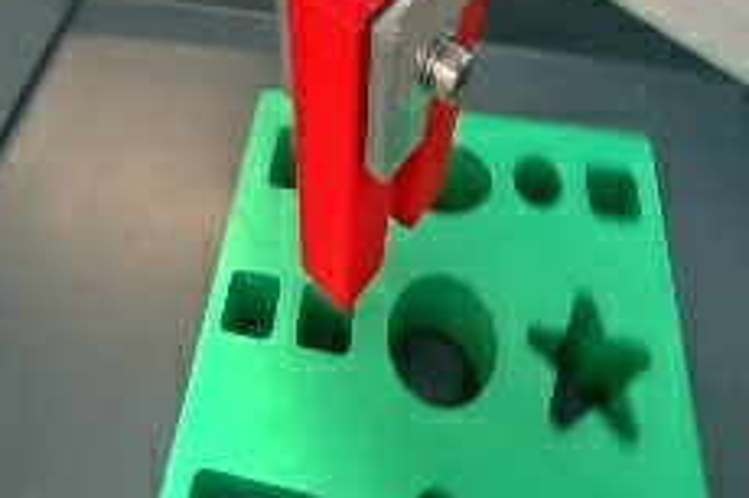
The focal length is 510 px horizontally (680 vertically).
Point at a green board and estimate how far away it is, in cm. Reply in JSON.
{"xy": [506, 405], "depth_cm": 23.1}
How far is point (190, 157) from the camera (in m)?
0.367
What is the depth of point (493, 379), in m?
0.236
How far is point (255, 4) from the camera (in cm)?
42.3
